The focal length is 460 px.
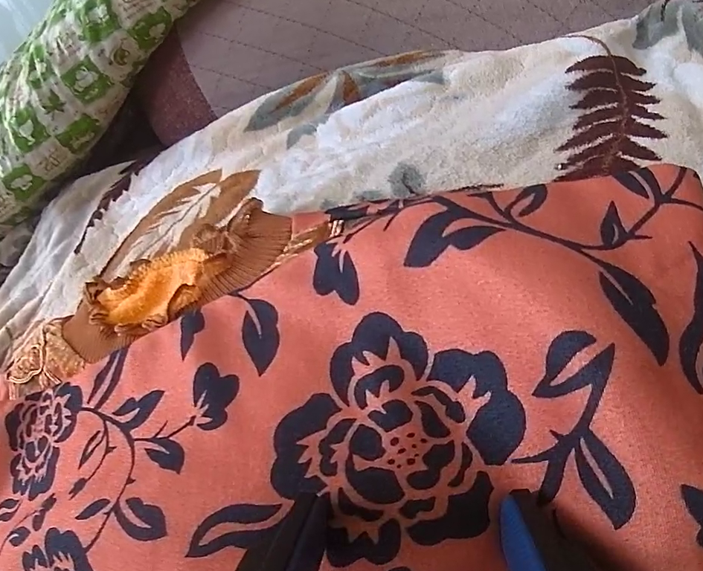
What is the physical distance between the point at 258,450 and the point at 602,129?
0.702ft

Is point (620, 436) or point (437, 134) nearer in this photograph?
point (620, 436)

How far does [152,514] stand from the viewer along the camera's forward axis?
13.1 centimetres

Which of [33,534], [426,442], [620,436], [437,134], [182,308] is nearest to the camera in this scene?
[620,436]

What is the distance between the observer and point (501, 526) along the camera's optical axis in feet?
0.32

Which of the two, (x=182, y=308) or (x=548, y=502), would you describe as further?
(x=182, y=308)

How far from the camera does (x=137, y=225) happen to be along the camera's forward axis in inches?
13.49

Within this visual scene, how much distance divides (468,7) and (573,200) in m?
0.27

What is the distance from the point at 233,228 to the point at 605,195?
6.71 inches

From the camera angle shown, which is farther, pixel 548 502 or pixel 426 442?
pixel 426 442

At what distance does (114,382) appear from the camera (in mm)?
188

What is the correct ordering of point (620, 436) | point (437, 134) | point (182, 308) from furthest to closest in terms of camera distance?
point (437, 134) → point (182, 308) → point (620, 436)

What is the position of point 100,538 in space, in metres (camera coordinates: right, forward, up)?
(-0.096, 0.130, -0.085)

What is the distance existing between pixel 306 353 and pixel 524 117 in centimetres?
16.3

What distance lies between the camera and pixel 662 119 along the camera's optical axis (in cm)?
19.1

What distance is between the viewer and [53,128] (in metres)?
0.34

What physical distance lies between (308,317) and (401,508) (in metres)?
0.07

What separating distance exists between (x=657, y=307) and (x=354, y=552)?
105 millimetres

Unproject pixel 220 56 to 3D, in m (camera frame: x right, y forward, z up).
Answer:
(-0.122, 0.368, 0.212)

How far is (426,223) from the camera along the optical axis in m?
0.14

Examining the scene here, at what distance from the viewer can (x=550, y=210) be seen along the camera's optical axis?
132mm

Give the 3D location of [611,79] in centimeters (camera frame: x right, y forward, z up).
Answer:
(14.2, 21.6, 12.9)

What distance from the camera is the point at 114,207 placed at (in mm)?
377
